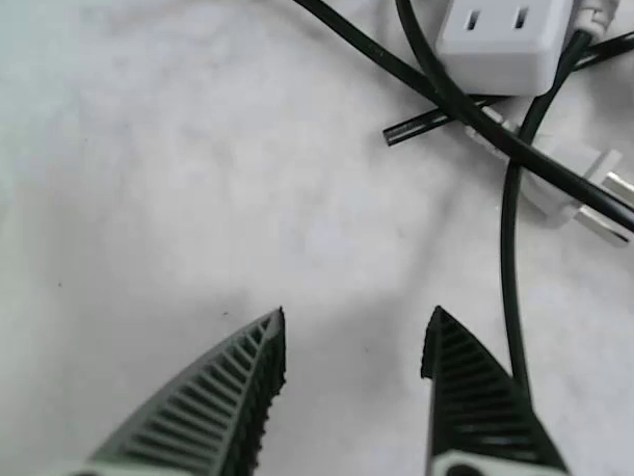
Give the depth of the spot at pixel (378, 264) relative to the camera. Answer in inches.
5.1
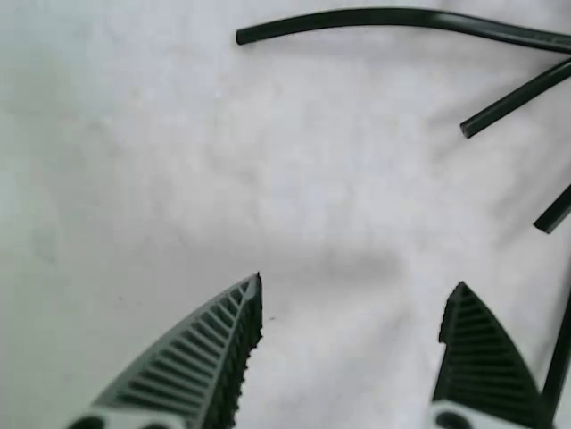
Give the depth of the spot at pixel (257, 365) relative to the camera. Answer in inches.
5.6
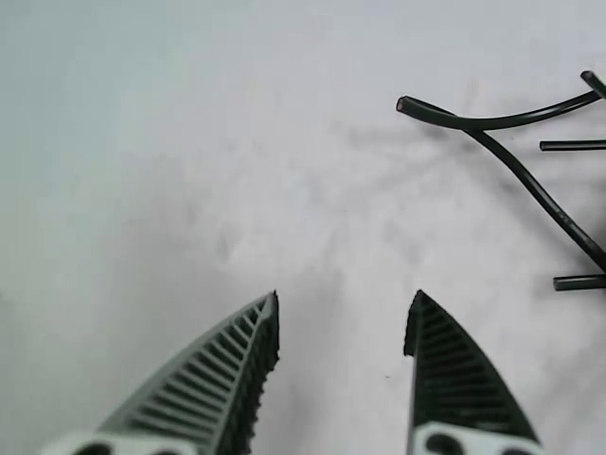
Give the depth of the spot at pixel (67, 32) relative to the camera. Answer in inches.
10.4
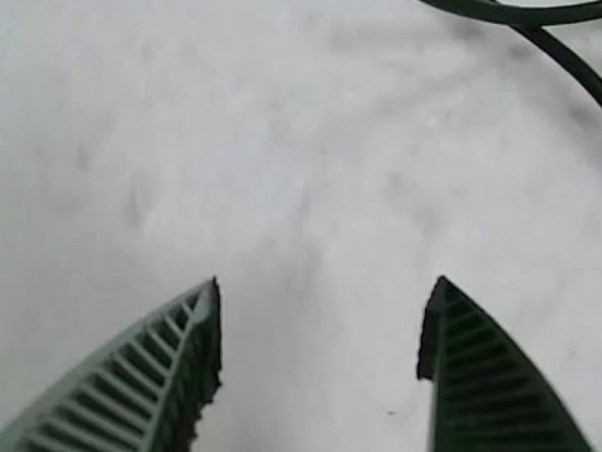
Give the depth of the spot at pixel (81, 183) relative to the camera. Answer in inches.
7.4
